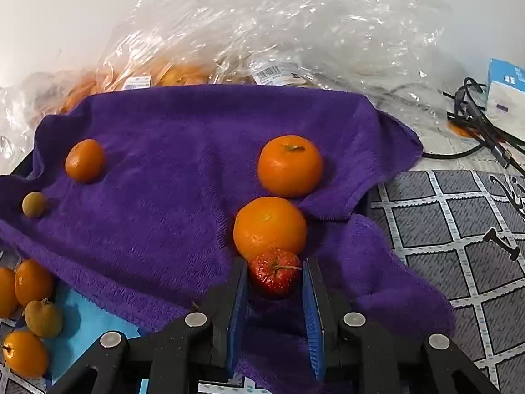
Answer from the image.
will need to grip the small red fruit located at x=273, y=271, how wide is it

Approx. 0.8 inches.

Which is nearest the camera out of the little tan round fruit located at x=33, y=203 and the small red fruit located at x=273, y=271?

The small red fruit.

Depth comparison between the smaller mandarin and the stem: which is farther?

The smaller mandarin.

